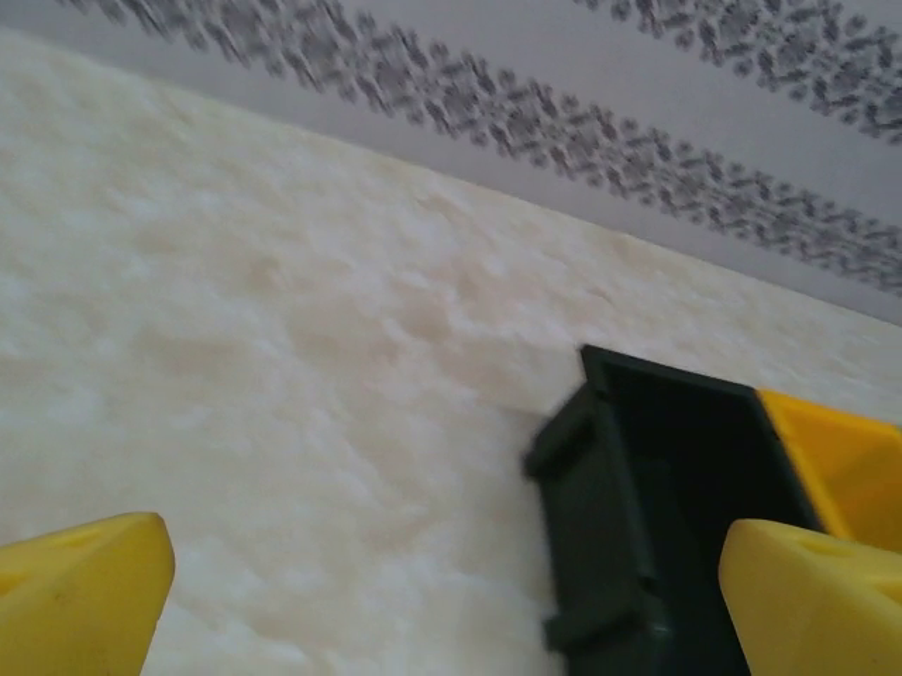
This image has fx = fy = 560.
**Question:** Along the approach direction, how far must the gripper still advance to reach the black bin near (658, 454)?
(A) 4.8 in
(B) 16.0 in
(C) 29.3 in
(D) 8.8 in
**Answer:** D

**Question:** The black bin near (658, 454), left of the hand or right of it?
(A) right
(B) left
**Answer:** A

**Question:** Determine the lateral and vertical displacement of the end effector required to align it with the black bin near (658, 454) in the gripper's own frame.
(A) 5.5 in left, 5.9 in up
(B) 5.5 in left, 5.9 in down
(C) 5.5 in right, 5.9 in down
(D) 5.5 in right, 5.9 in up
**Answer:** C

